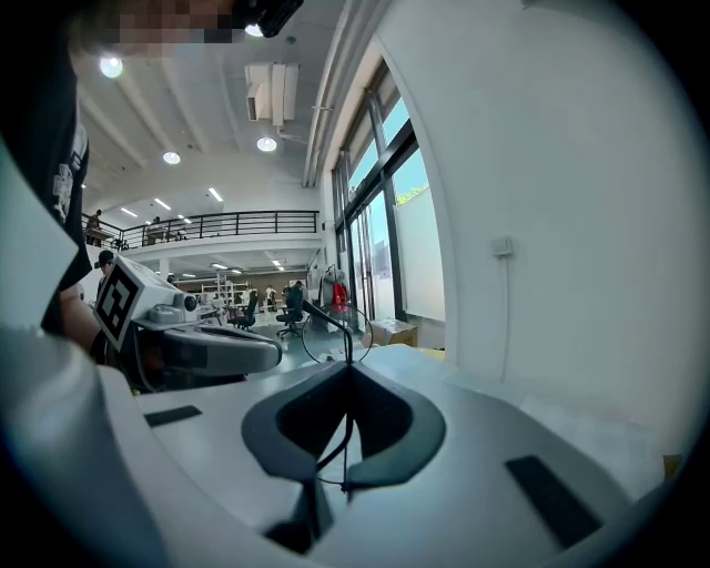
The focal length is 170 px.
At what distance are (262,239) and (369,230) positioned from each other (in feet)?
11.961

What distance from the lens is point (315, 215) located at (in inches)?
207.34

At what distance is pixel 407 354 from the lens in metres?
0.811

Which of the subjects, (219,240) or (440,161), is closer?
(440,161)

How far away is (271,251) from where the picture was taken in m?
4.941

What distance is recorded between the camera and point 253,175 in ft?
14.604

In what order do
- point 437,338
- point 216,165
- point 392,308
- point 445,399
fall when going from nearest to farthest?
1. point 445,399
2. point 437,338
3. point 392,308
4. point 216,165

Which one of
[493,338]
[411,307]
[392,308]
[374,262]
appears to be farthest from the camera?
[374,262]

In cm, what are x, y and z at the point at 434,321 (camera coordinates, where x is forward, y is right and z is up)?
(171.3, 89.5, -44.6)

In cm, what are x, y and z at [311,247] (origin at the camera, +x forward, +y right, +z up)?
(518.1, -133.3, 104.4)

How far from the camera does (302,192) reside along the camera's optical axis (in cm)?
507.1

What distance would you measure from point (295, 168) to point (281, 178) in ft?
1.990

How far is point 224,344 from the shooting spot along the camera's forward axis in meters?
0.108

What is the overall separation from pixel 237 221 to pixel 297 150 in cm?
291.0

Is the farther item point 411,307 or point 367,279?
point 367,279

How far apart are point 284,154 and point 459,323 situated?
6398 mm

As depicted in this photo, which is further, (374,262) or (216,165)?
(216,165)

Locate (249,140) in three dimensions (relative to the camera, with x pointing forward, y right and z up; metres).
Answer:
(3.606, -3.084, 4.169)

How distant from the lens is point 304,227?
5.144 m

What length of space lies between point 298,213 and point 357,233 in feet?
9.736

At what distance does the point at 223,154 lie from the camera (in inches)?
155.00

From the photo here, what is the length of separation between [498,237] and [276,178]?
6.093 m

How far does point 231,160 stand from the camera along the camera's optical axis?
4.072 metres
